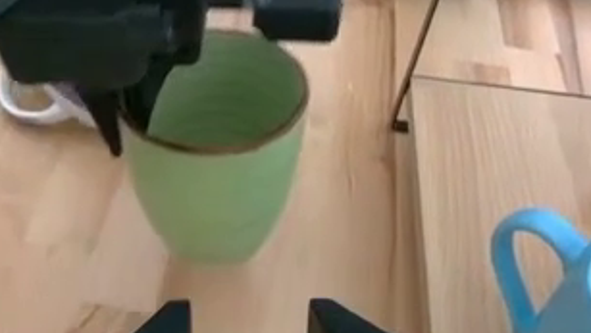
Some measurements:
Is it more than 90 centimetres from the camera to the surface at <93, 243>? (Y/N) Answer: N
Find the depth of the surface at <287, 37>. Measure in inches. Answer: Roughly 9.7 inches from the viewpoint.
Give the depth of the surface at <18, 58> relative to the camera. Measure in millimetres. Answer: Roughly 196 millimetres from the viewpoint.
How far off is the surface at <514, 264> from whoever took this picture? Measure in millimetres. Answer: 297 millimetres, roughly.
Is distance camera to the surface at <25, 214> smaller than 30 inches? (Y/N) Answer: Y
